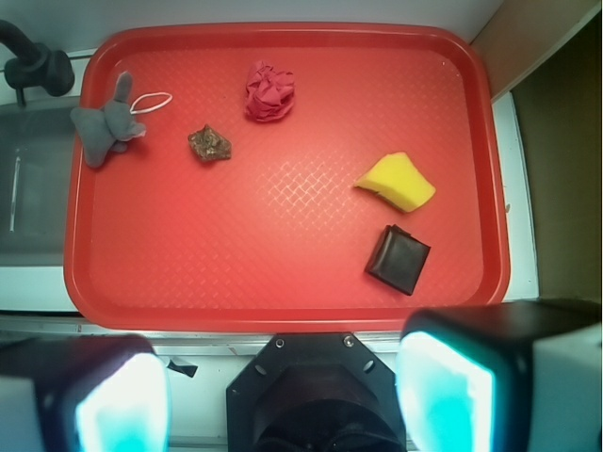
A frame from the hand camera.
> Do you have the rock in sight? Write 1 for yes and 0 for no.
1
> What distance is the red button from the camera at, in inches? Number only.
not in frame
